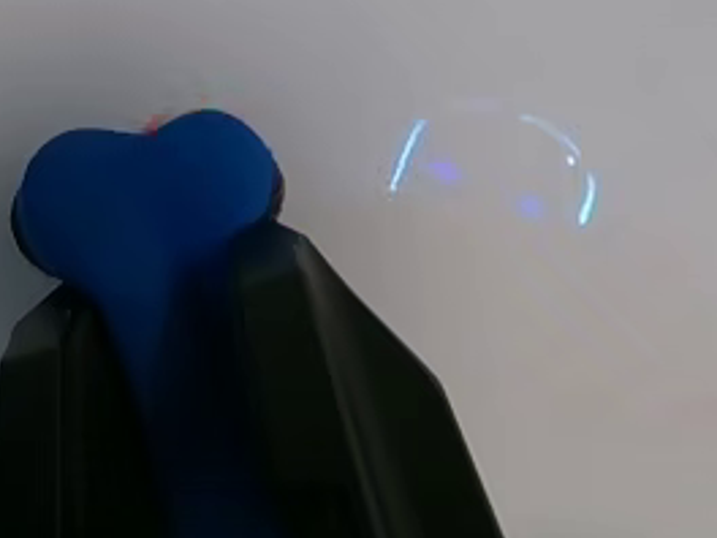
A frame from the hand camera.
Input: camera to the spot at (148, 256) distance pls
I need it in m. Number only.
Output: 0.119
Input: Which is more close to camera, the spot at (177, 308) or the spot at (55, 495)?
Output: spot at (55, 495)
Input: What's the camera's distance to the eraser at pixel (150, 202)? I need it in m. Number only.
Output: 0.121
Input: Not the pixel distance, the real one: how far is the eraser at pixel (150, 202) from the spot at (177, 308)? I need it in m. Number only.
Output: 0.013
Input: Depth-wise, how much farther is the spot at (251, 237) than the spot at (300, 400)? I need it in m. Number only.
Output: 0.025
